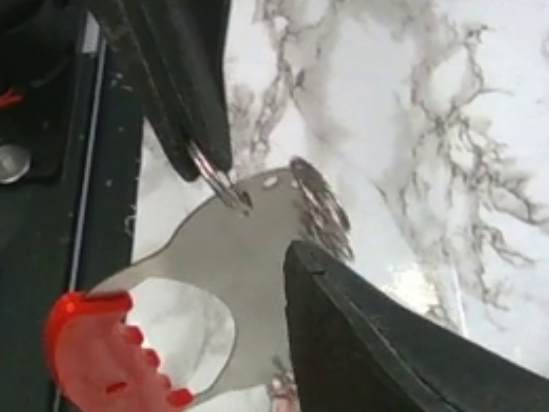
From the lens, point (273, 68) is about 0.55 meters away.
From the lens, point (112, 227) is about 0.50 meters away.
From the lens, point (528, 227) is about 0.48 meters away.
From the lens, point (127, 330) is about 0.21 meters away.
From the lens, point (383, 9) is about 0.57 meters away.
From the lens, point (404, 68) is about 0.54 meters away.
